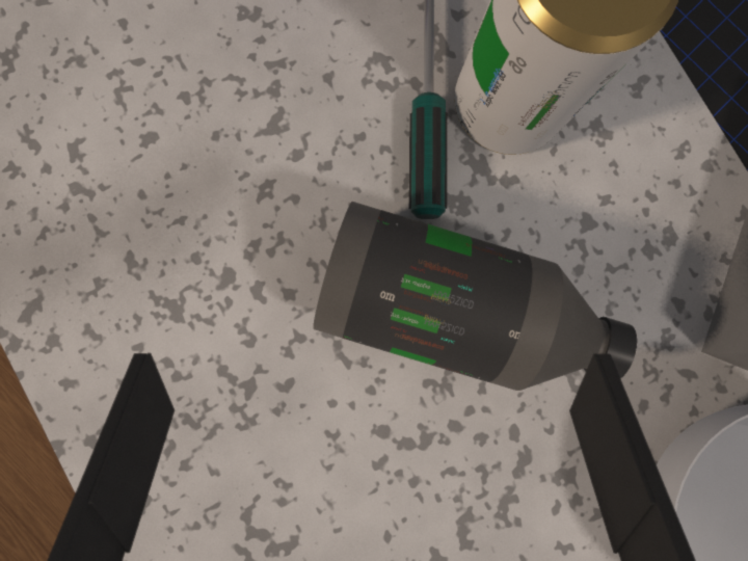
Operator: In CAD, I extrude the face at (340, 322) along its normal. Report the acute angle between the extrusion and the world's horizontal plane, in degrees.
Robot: 36°
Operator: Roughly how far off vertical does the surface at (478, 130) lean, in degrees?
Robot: 0°
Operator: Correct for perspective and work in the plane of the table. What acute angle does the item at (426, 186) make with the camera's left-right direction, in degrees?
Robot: 89°
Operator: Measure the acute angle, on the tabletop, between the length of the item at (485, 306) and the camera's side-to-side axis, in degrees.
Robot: 17°
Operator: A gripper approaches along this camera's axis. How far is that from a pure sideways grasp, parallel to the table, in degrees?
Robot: 84°
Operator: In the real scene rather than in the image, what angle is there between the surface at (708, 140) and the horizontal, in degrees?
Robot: 0°
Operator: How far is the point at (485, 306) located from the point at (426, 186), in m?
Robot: 0.09 meters
